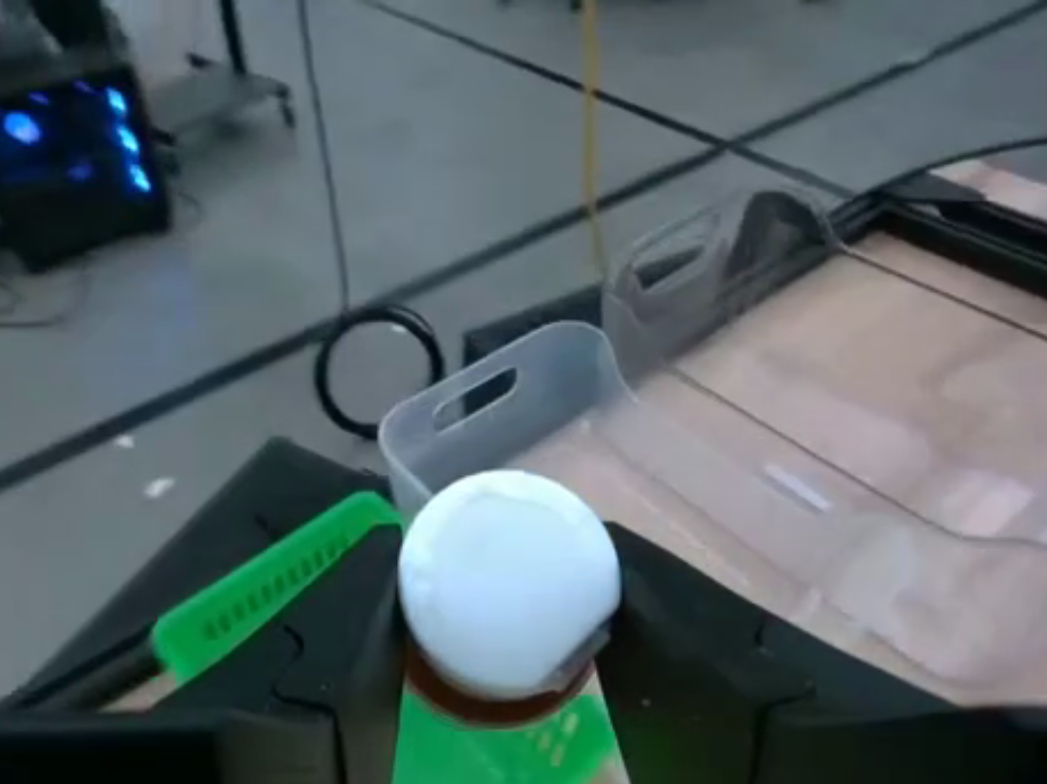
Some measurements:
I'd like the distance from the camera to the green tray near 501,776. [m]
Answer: 0.302 m
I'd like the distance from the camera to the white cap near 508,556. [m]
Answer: 0.087 m
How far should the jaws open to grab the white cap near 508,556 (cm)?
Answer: 2.6 cm
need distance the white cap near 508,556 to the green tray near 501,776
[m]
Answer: 0.253 m
